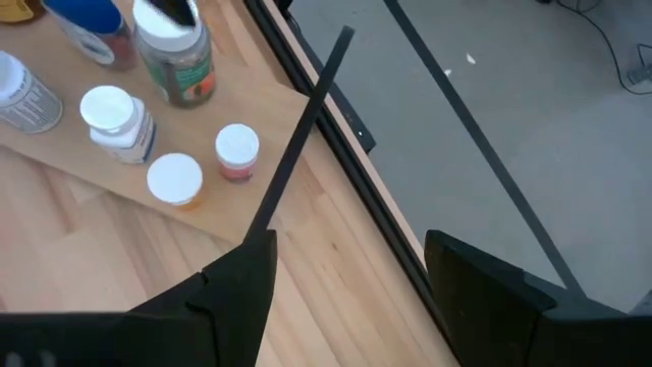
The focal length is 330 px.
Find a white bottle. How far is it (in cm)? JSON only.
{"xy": [116, 116], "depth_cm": 27.2}
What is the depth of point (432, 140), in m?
1.530
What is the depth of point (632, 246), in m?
1.676
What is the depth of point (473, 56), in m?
1.708
